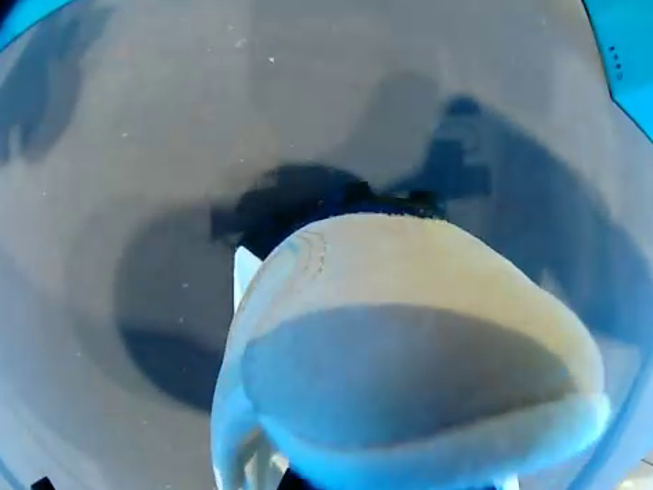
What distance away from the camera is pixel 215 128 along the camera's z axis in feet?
0.404

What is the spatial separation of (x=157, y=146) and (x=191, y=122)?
0.021m

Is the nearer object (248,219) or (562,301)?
(248,219)

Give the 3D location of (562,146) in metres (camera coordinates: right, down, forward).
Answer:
(0.160, -0.075, 0.146)

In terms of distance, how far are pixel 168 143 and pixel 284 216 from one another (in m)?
0.071

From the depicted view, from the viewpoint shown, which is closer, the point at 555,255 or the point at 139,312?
the point at 139,312

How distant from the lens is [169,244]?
0.123 m

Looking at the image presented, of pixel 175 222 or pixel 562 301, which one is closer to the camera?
pixel 175 222

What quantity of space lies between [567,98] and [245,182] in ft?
0.771

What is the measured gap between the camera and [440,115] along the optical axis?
5.31 inches

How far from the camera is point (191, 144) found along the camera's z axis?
0.401 ft

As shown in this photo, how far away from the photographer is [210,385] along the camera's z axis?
12.6 centimetres

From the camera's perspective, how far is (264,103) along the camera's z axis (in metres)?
0.125

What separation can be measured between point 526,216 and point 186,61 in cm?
21.3

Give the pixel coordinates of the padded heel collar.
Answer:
(424,457)

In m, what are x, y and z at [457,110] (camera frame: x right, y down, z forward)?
(0.067, -0.076, 0.136)

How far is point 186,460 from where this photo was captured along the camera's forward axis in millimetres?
124

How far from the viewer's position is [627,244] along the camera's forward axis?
0.161m
